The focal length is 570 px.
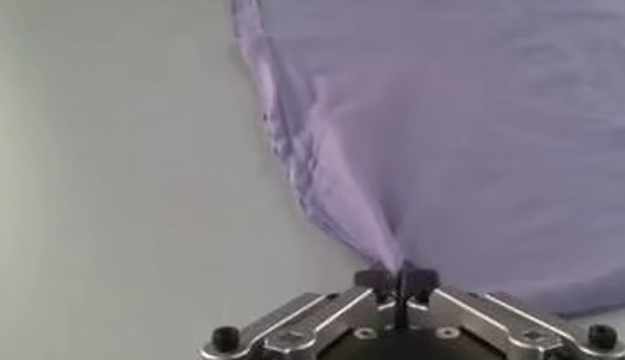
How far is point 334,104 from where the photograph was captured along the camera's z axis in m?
0.35

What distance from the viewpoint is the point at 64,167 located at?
29.7cm

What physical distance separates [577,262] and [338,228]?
113 mm

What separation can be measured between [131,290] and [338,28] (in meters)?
0.28

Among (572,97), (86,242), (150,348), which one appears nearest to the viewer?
(150,348)

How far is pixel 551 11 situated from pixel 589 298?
1.090ft

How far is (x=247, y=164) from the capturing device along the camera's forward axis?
303mm

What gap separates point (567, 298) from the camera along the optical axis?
248mm

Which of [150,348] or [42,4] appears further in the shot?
[42,4]

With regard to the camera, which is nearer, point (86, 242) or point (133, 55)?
point (86, 242)

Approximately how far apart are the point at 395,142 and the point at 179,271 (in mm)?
136

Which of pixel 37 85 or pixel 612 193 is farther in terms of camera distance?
pixel 37 85

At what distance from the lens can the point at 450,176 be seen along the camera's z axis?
292 mm

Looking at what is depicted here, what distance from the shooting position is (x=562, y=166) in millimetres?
296

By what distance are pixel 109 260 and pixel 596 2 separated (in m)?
0.49

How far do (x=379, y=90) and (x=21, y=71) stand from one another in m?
0.23

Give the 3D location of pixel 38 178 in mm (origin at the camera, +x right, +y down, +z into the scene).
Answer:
(-133, -1, 290)

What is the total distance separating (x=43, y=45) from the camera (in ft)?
1.32

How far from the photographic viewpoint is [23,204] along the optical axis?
0.28m

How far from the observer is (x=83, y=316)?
22.6 centimetres

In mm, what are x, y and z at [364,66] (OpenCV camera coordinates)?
(36, -78, 387)

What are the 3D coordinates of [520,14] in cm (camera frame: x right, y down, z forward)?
(18.4, -14.6, 47.9)

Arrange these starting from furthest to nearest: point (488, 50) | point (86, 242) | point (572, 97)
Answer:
point (488, 50) > point (572, 97) > point (86, 242)
